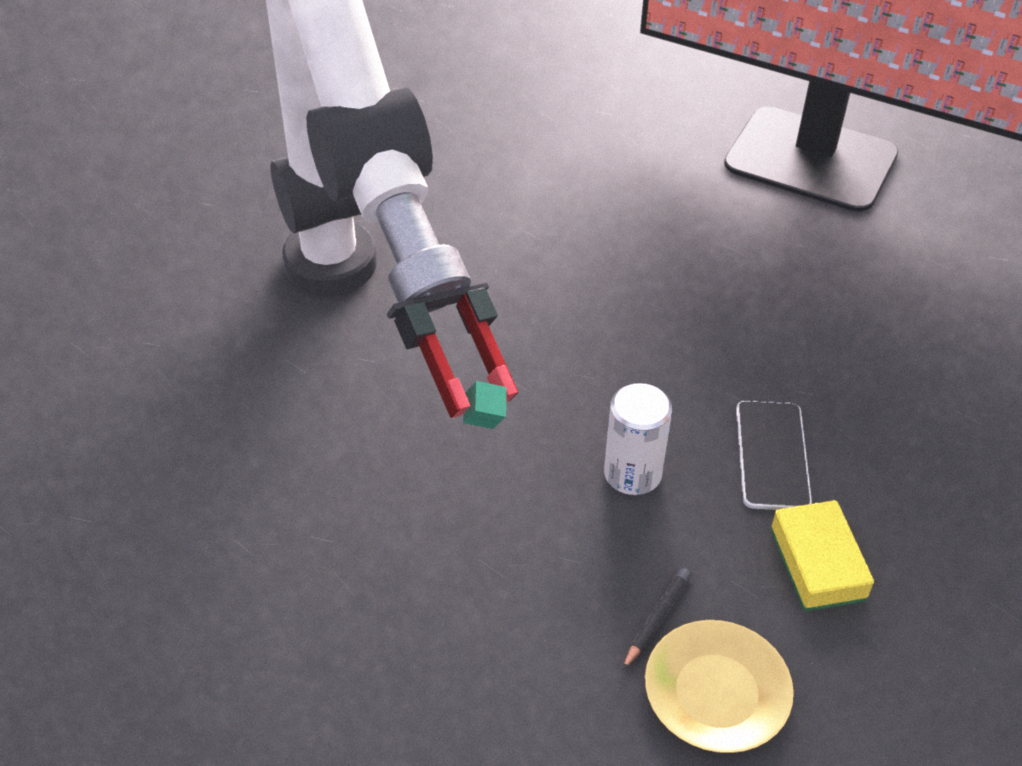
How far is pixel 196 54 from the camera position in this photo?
6.614ft

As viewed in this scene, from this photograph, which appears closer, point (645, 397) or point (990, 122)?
point (645, 397)

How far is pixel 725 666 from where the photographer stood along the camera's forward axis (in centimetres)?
128.6

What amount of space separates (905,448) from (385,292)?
0.674 metres

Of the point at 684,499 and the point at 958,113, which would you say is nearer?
the point at 684,499

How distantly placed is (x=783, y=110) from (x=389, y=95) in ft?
2.797

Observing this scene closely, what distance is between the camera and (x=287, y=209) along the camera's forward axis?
5.152 ft

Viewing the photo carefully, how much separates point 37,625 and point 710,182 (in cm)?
106.3

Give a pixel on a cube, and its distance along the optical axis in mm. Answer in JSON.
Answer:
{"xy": [485, 405], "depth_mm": 1189}

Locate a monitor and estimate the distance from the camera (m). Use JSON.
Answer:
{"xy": [858, 57], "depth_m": 1.699}

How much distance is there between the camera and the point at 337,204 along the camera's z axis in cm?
156.0

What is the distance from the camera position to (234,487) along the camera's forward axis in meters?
1.439

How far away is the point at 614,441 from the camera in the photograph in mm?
1384

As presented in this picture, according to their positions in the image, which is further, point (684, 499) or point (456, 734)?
point (684, 499)

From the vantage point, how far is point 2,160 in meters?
1.832

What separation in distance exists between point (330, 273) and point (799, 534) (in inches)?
26.49

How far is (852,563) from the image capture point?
1333 millimetres

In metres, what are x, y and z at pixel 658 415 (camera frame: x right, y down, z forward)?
(0.157, 0.035, 1.355)

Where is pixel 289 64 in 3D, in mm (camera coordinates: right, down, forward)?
(-246, -354, 1413)
